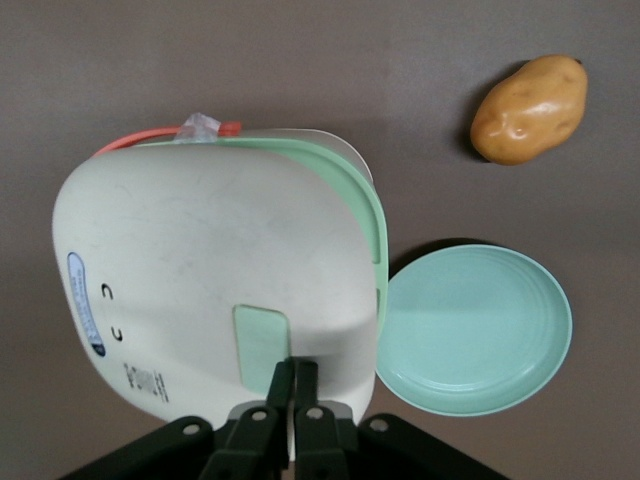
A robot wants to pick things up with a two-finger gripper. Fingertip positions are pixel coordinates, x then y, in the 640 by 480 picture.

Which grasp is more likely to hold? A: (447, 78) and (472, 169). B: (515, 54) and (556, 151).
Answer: B

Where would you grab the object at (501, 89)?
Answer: [[497, 66], [548, 157]]

